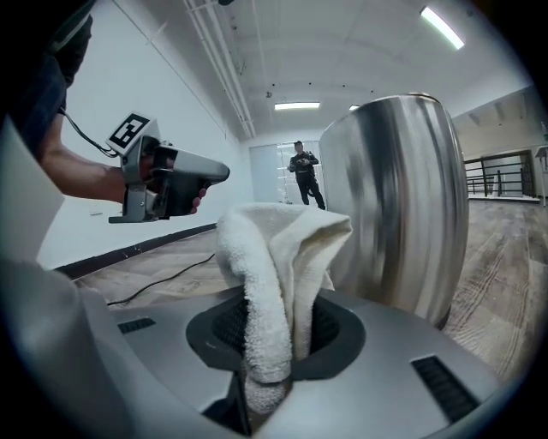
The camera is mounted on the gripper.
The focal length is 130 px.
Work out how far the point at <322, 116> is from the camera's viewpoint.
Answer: 3.60 metres
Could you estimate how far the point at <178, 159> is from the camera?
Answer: 0.14 metres
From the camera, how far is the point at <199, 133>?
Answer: 1.64 metres
